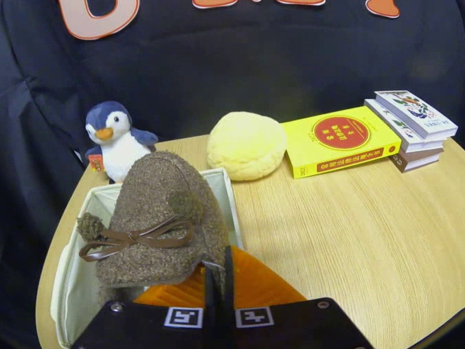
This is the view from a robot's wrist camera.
> I'm wondering whether the yellow bun-shaped cushion at (x=247, y=145) is less wide than 7 cm. Answer yes or no.
No.
> Find the distance between the open white storage box at (x=77, y=284) and the camera.
16.6 cm from the camera.
> distance from camera to the yellow book at (x=341, y=141)?
It's roughly 44.0 cm from the lens.
> From this vantage point, how far off is the wooden table at (x=380, y=244)?
28.0 cm.
> What's the 3D distance the plush penguin at (x=114, y=141) to the yellow bun-shaped cushion at (x=247, y=145)?
My estimate is 27.7 cm.
